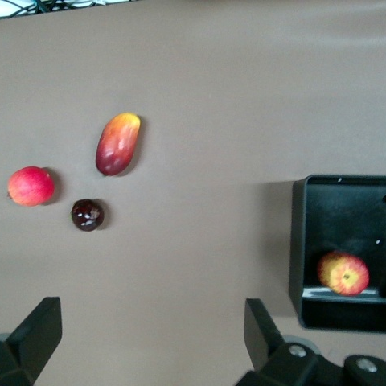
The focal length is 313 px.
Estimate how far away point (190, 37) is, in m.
0.573
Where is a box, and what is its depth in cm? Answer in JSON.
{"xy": [298, 241], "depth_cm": 50.8}
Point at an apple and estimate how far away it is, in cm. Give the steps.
Position in the image: (343, 273)
Opposite edges: (335, 292), (350, 255)
Span in pixels = √((350 − 335)² + (292 − 255)²) = 40 px
Actual span ≈ 6.5 cm
Depth = focal length × actual span / span in pixels = 313 × 6.5 / 40 = 50.9 cm
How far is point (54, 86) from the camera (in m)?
0.610
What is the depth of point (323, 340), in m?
0.580
